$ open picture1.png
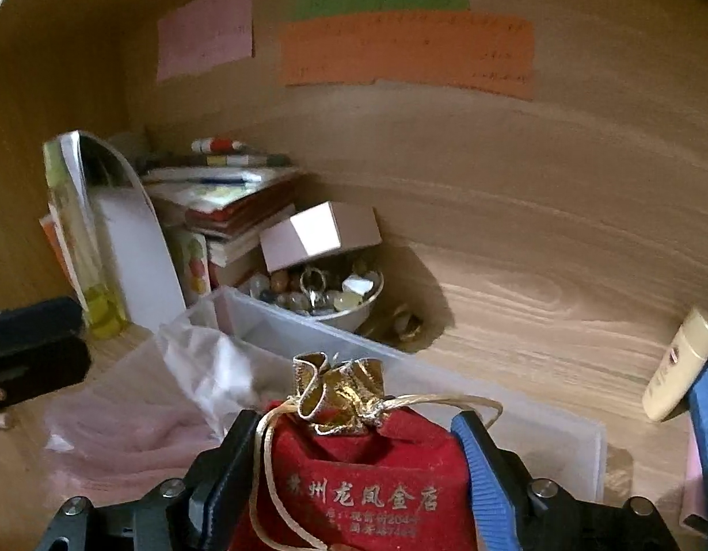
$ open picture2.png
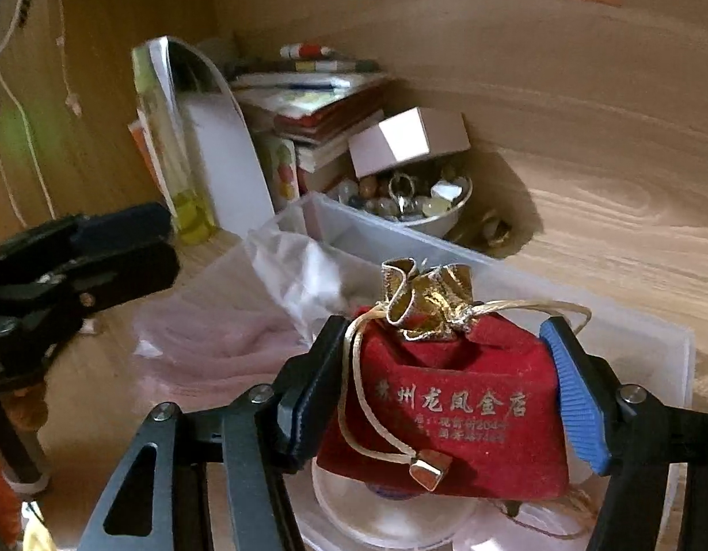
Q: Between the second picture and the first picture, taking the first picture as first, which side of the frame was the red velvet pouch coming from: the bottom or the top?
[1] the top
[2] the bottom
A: [2] the bottom
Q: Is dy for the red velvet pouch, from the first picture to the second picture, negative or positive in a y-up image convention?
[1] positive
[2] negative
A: [1] positive
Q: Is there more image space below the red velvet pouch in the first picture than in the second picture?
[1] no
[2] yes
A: [1] no
